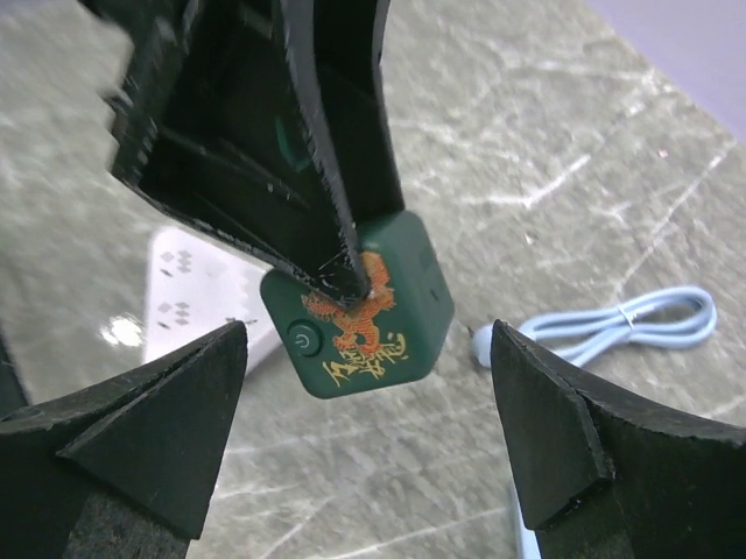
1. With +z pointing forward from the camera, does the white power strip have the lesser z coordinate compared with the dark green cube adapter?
no
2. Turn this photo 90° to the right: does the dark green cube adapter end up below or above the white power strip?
below
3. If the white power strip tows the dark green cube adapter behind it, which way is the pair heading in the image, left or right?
left
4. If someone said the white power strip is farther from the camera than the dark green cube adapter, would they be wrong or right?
right
